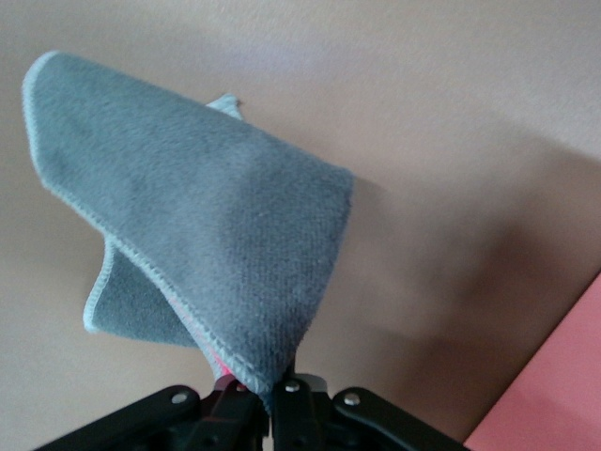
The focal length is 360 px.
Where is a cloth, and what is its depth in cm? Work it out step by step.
Location: (189, 244)
Opposite edges: (32, 157), (325, 287)
Size in pixels = √((325 − 32)² + (287 − 157)²) = 321 px
Actual size ≈ 13.4 cm
Distance = focal length × actual size / size in pixels = 360 × 13.4 / 321 = 15.0 cm
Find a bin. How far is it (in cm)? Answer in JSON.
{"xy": [554, 396], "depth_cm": 17.3}
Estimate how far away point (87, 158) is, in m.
0.151
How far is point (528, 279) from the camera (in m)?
0.182
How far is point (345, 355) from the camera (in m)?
0.207
